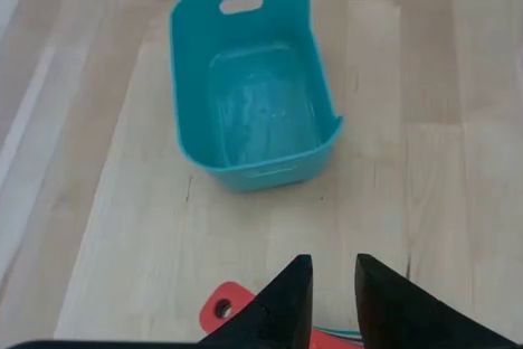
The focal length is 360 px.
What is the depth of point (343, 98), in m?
0.299
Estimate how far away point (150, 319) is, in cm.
24.7
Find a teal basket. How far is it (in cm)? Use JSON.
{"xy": [254, 101], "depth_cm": 30.2}
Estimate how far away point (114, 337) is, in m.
0.244
